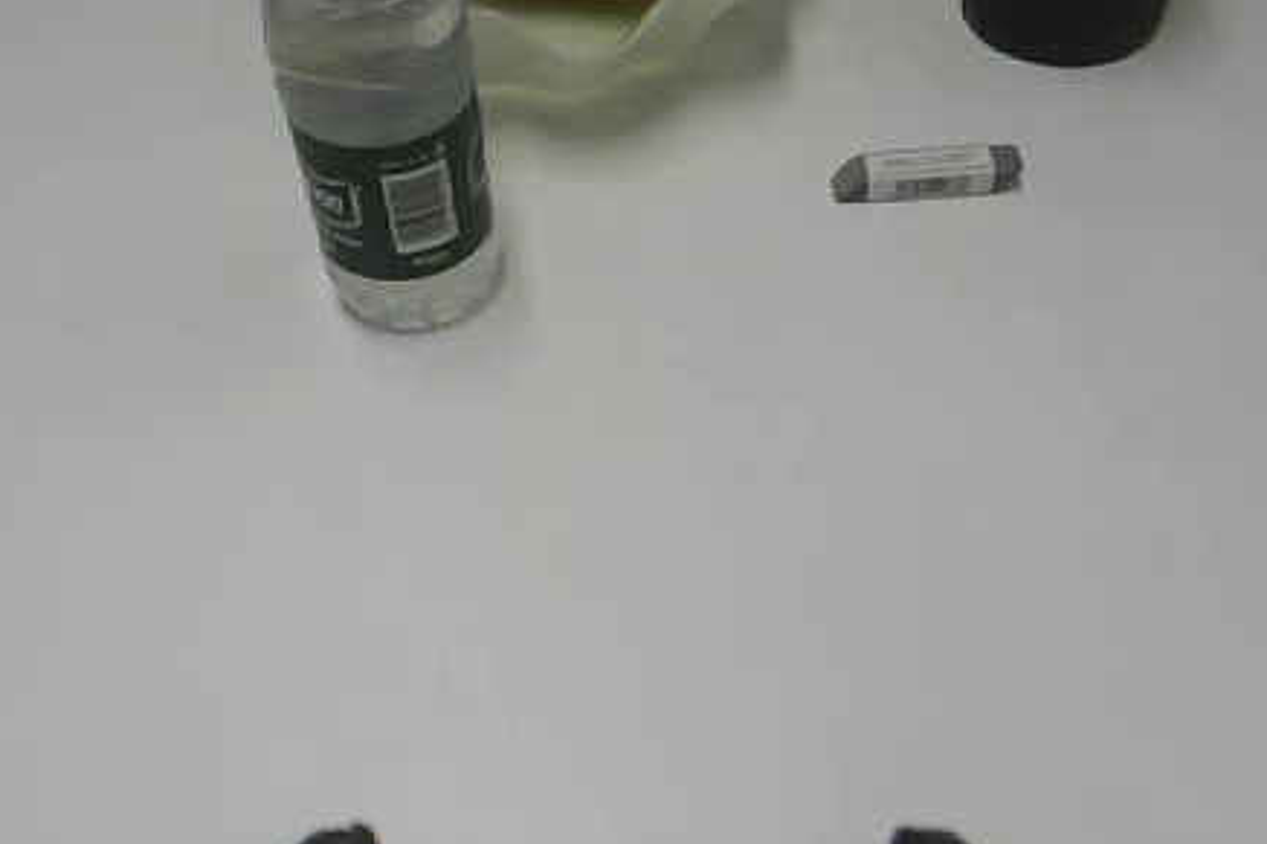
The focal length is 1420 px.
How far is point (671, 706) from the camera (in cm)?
39.3
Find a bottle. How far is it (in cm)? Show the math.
Pixel: (366, 4)
Edges: (290, 125), (474, 98)
Size in the image = √((474 - 290)² + (125 - 98)²) = 186 px
True size ≈ 5.5 cm
Distance from the camera = focal length · true size / size in the image = 1420 · 5.5 / 186 = 42.0 cm
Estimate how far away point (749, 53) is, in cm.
56.6
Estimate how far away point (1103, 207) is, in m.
0.504
